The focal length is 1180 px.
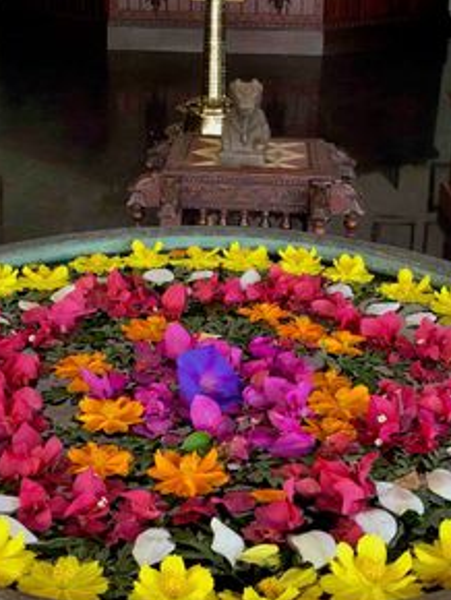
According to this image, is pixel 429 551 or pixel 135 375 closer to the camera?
pixel 429 551

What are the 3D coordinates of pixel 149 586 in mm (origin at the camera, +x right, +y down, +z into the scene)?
(-70, 265, 1115)

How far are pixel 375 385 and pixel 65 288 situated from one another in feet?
1.82

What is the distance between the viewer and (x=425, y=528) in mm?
1279

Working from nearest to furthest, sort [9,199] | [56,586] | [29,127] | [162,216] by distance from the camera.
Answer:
[56,586]
[162,216]
[9,199]
[29,127]

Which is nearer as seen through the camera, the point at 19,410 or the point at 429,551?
the point at 429,551

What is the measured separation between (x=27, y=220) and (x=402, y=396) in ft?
11.8

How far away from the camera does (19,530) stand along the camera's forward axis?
1.21 metres

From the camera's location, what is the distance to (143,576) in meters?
1.12

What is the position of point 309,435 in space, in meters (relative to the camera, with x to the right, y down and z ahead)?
(0.10, 0.16, 1.43)

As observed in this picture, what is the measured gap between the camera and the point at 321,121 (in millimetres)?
7146

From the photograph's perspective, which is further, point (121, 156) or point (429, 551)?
point (121, 156)

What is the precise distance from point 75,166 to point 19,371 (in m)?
4.33

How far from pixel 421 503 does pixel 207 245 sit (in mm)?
892

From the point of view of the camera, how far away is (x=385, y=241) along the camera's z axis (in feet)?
15.6

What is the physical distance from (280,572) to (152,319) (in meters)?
0.60

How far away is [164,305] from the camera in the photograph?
5.83 feet

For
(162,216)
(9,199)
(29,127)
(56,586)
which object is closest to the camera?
(56,586)

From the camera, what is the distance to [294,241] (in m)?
2.07

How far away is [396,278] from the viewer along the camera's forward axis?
6.56 feet

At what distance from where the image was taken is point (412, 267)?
197cm

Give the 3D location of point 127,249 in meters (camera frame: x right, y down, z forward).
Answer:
(-0.17, -0.09, 2.07)

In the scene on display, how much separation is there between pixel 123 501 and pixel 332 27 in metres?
8.84
